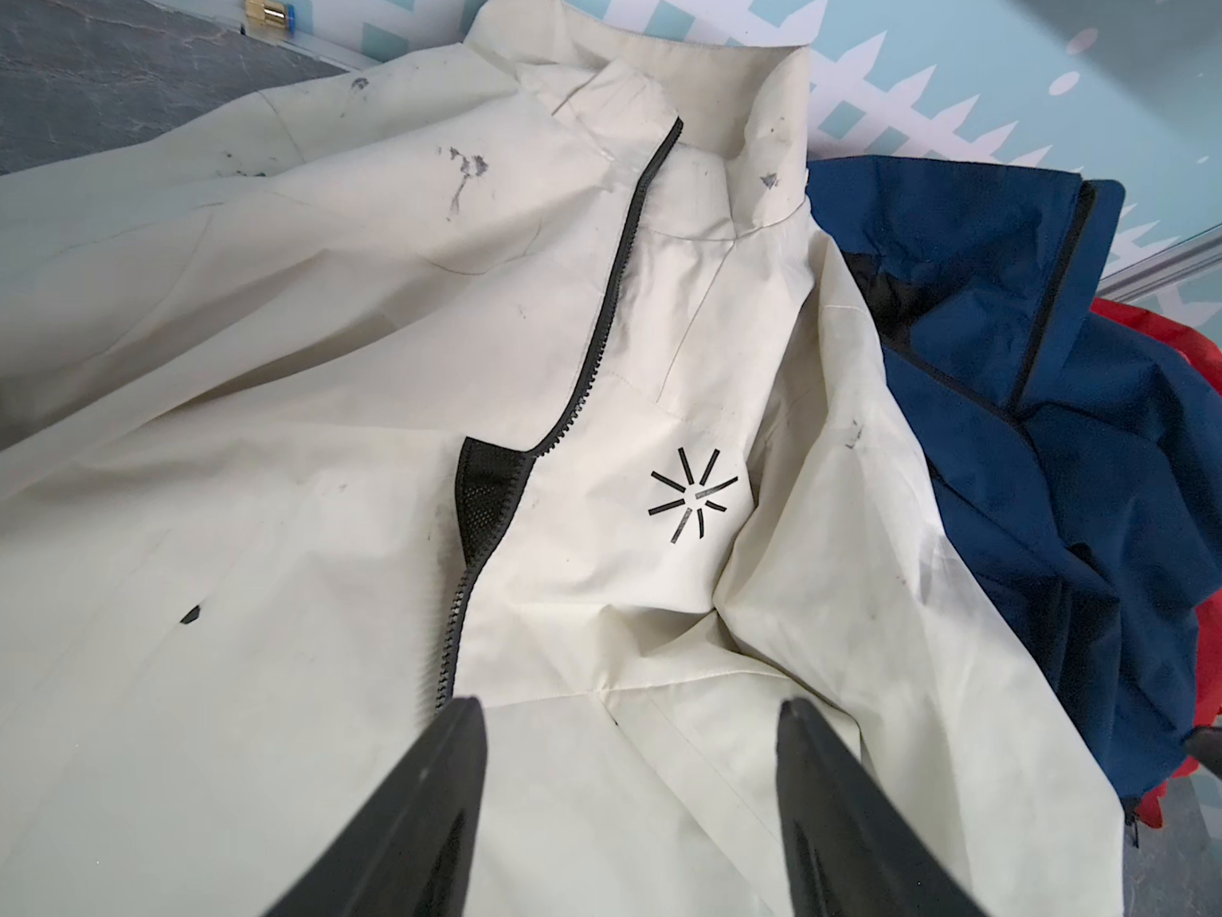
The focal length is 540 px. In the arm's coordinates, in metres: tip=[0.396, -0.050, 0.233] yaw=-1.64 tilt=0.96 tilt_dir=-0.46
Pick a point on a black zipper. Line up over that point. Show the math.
Black zipper: at (1090, 193)
Spot straight below the gripper: (434, 689)
Offset right in the image ~ 0.325 m
Offset up in the image ~ 0.260 m
Image right, in the arm's axes = (cos(yaw), sin(yaw)) = (cos(-1.64), sin(-1.64)) = (-0.069, -0.998)
Image up, in the arm's axes = (-sin(yaw), cos(yaw)) = (0.998, -0.069)
Move = offset right * image right + offset up * image up = 0.325 * (-0.069, -0.998) + 0.260 * (0.998, -0.069) = (0.237, -0.342) m
New position = tip + move = (0.396, -0.050) + (0.237, -0.342) = (0.633, -0.392) m
Distance to move = sqrt(0.237**2 + (-0.342)**2) = 0.416 m
Lined up before moving (within 0.02 m)? 0.416 >= 0.02, so no
